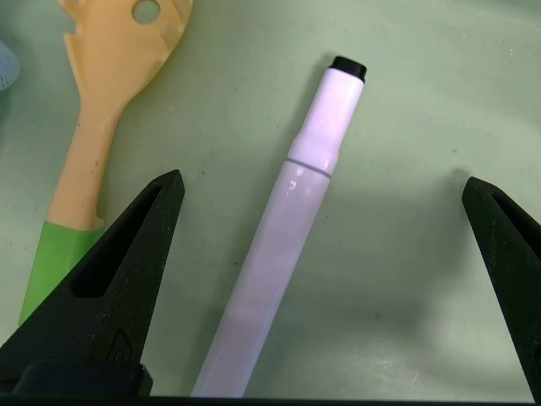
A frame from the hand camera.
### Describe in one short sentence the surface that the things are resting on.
The things are on a smooth, pale green surface with some small marks.

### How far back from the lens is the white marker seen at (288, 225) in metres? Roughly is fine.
0.12

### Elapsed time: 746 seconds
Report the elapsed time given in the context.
746 seconds

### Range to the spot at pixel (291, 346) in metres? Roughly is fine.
0.12

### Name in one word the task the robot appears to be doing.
Grasping

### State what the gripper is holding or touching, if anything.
Nothing yet

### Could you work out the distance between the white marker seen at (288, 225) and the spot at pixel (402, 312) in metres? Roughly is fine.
0.05

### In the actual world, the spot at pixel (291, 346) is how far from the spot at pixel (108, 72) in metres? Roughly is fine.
0.11

